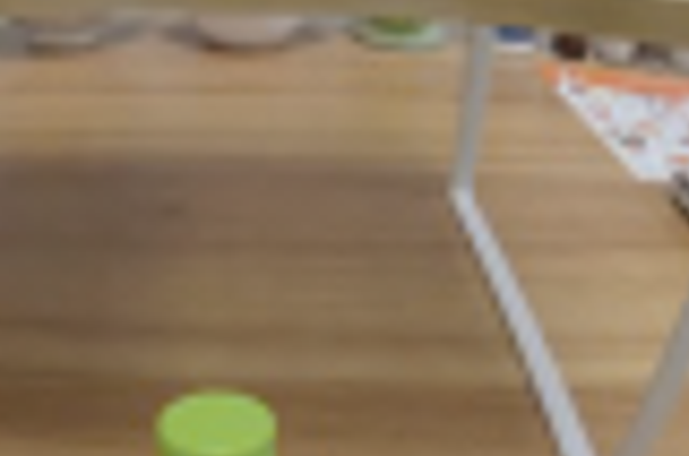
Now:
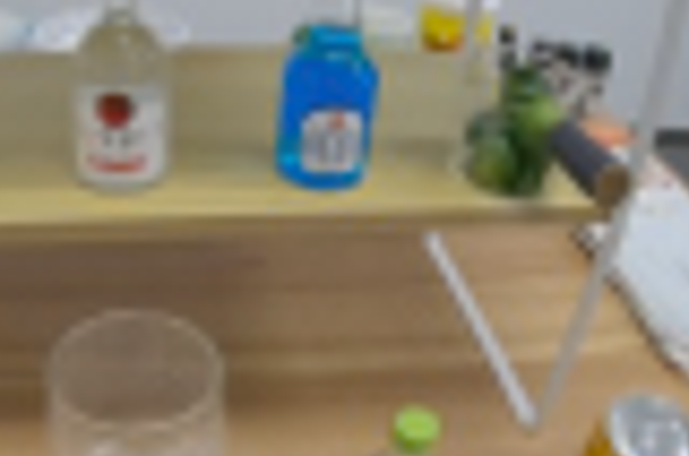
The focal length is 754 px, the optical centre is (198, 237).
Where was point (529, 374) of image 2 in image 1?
[599, 408]
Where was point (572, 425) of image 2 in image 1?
out of view
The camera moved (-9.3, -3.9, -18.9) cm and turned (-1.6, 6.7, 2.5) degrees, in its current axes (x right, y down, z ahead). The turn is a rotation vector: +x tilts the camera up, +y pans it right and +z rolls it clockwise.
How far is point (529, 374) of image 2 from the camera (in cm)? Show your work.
Same point in image 1: (599, 408)
Lens distortion: too large to triangulate
Depth: about 44.9 cm
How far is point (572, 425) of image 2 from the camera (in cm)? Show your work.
Same point in image 1: out of view, so can't triangulate
Depth: about 40.9 cm
